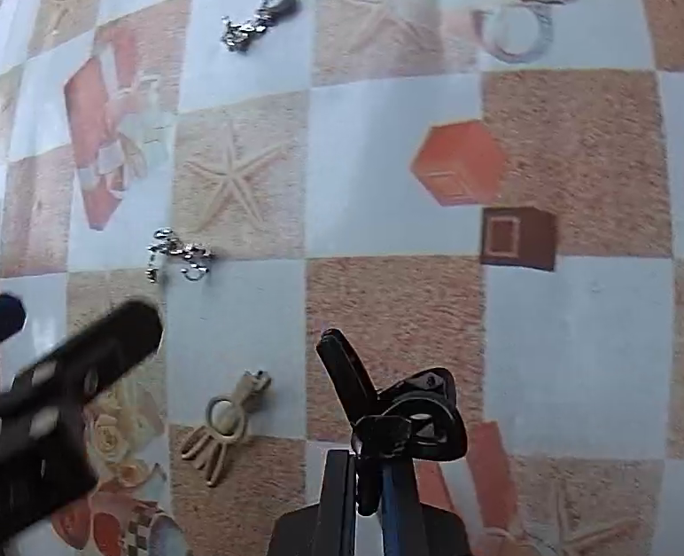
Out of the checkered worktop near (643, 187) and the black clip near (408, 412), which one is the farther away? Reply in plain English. It's the checkered worktop.
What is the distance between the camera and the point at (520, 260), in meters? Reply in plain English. Approximately 0.172 m.
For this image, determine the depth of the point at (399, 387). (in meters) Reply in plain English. Roughly 0.122 m.
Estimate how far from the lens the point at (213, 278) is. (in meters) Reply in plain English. I'd say 0.211 m.
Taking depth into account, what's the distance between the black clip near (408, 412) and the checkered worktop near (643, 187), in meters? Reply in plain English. Straight line: 0.112 m.
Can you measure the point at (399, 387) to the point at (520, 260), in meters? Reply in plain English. ~0.074 m
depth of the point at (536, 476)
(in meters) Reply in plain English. It's about 0.164 m away.
